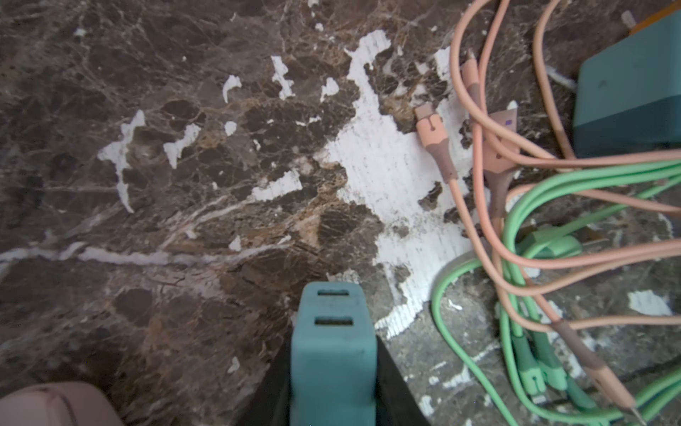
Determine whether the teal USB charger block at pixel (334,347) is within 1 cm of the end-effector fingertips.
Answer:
No.
